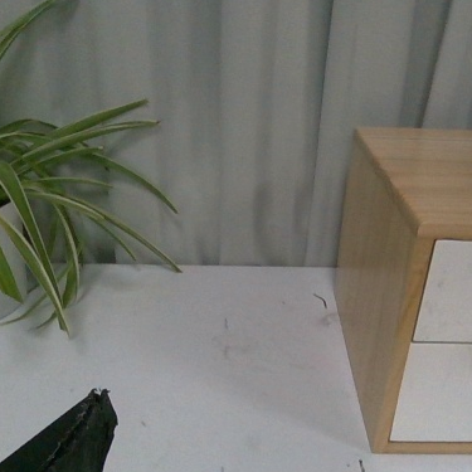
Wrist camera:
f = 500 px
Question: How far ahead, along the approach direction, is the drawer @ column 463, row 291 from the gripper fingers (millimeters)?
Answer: roughly 214 mm

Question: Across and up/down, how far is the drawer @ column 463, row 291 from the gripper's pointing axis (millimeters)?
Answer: right 127 mm / down 98 mm

